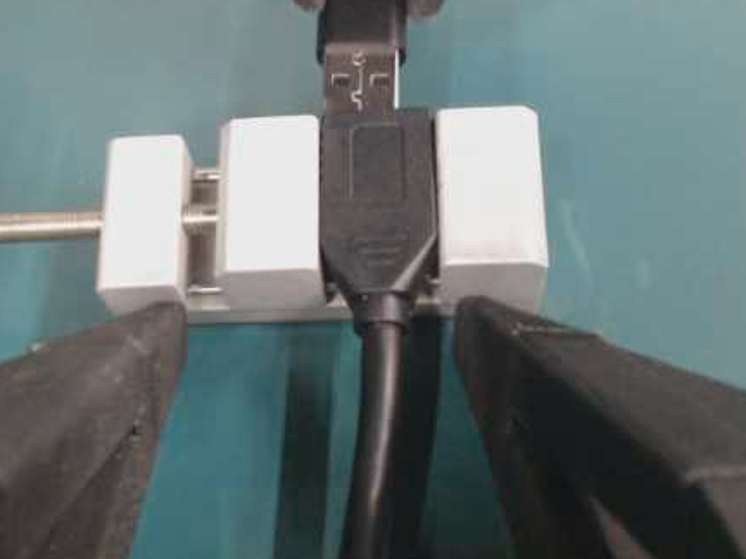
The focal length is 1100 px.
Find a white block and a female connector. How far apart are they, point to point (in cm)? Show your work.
White block: pixel (491, 199), depth ≈ 14.1 cm
Female connector: pixel (377, 199), depth ≈ 14.4 cm
Difference across the image ≈ 1.4 cm
Depth difference = 14.4 − 14.1 = 0.3 cm
Distance = √(difference across the image² + depth difference²) = √(1.4² + 0.3²) = 1.4 cm
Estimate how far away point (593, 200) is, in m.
0.166
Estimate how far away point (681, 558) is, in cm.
8.0
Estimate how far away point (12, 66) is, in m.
0.196
